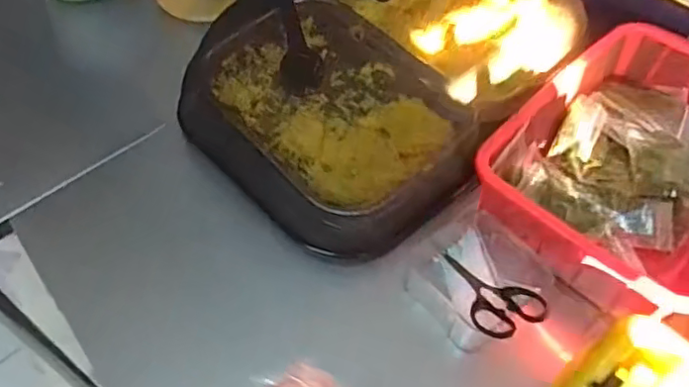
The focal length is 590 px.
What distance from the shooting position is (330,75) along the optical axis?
2.419 feet

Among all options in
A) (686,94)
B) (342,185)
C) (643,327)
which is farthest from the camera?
(686,94)

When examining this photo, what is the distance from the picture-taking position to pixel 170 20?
0.889 metres

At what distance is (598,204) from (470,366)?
0.216 m

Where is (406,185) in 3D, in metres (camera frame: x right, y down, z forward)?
(0.059, -0.008, 0.603)

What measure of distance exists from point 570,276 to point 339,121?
0.291 m

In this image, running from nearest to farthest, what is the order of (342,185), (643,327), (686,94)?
1. (643,327)
2. (342,185)
3. (686,94)

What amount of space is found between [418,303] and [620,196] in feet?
0.787

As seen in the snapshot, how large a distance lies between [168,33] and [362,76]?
0.362 m

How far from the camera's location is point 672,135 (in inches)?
26.51

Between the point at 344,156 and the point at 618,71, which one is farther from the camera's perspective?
the point at 618,71

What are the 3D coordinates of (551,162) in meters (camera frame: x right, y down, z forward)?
(0.222, -0.034, 0.687)

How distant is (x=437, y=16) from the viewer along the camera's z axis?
0.716 meters

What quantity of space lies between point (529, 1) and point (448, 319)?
39.8 centimetres

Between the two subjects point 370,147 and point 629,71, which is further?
point 629,71

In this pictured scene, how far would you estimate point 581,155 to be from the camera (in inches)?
26.56

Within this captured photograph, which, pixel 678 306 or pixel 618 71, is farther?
pixel 618 71

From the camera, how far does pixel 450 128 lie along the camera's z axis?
26.17 inches

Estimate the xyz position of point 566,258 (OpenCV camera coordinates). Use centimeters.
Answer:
(21.0, 6.3, 60.9)

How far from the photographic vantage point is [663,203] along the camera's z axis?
2.142 ft

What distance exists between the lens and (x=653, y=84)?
72.4 centimetres

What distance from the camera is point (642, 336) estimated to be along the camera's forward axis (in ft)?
1.641

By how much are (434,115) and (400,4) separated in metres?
0.152
